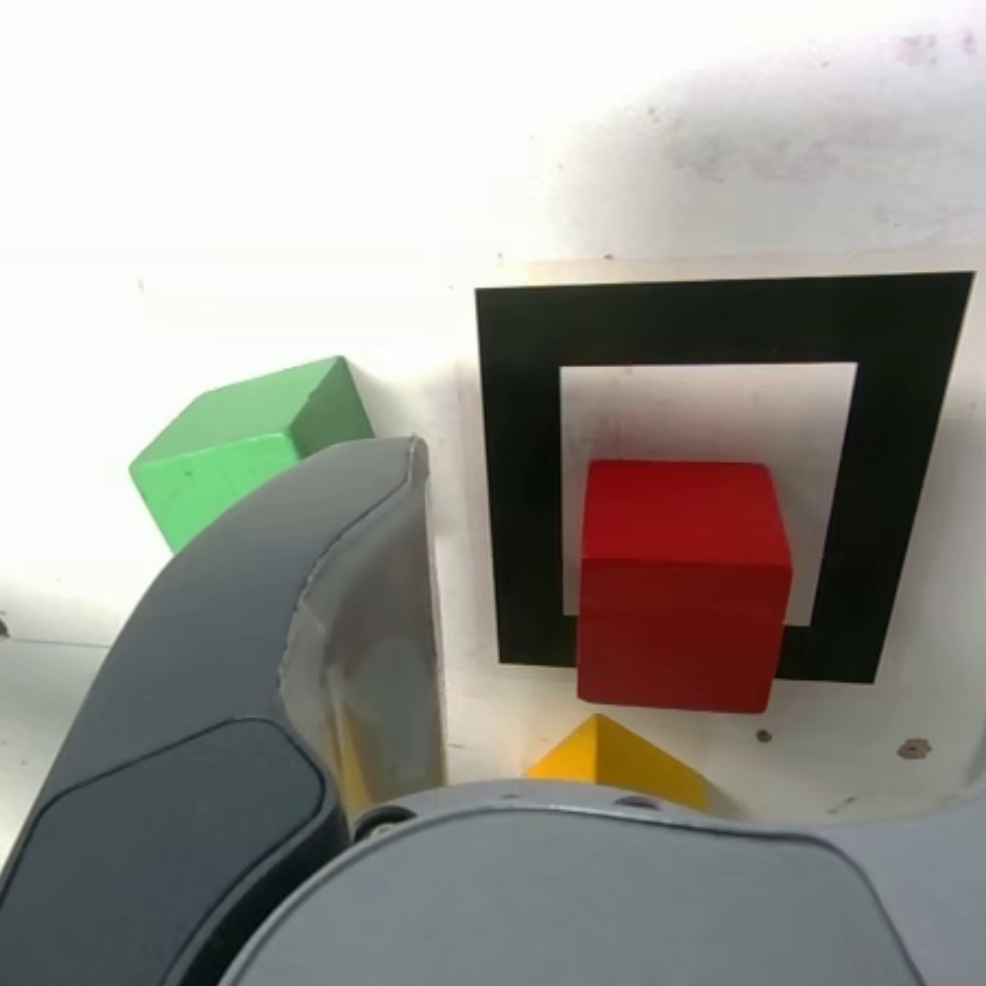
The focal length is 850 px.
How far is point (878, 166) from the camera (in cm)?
15.7
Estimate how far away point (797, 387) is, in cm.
18.2
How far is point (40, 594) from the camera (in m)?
0.264
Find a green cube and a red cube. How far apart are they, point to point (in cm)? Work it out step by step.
Green cube: pixel (241, 435), depth ~ 17.4 cm
Red cube: pixel (688, 557), depth ~ 16.6 cm
Difference in the image plane ~ 9.2 cm
Depth difference = 17.4 - 16.6 = 0.8 cm
Total distance = sqrt(difference in the image plane**2 + depth difference**2) = sqrt(9.2**2 + 0.8**2) = 9.2 cm
